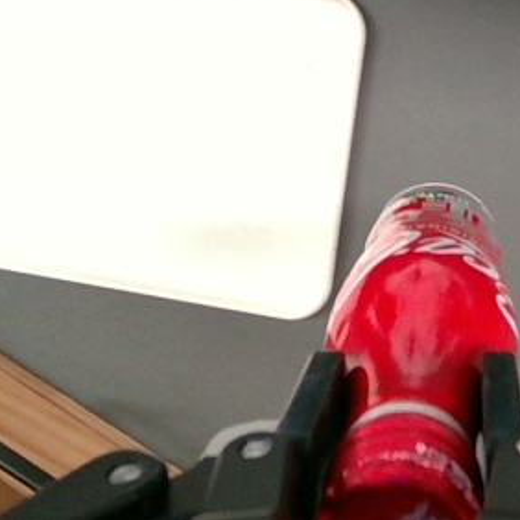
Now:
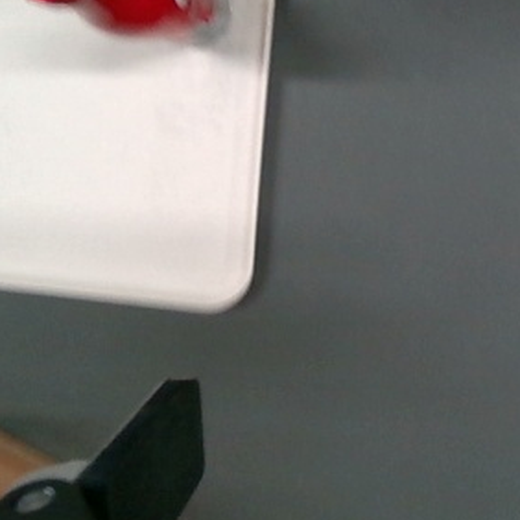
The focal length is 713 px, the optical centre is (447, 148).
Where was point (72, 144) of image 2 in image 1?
[175, 167]
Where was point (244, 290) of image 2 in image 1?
[323, 301]
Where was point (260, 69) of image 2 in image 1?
[348, 108]
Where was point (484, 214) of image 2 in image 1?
out of view
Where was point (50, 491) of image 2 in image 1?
on the gripper
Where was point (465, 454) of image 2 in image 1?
hidden
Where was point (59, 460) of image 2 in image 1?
[147, 444]
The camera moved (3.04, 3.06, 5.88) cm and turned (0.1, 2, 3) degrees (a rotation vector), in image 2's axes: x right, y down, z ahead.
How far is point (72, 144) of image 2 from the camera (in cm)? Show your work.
Match in image 1: (175, 167)
Lens distortion: small
Corrected for the turn = (175, 167) rotated by (-0.1, -2, -3) degrees = (148, 184)
Parallax in x = 148 − 72 = 76 px
Pixels from centre = 148 − 447 = -299 px
Depth = (focal length × move right − pixels from centre × move ahead) ÷ parallax = (713 × 3.04 − (-299) × 5.88) ÷ 76 = (2167.52 − (-1758.12)) ÷ 76 = 3925.64 ÷ 76 = 51.7 cm
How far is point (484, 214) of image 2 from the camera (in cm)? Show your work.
Match in image 1: out of view, so can't triangulate
Estimated depth ≈ 51.4 cm
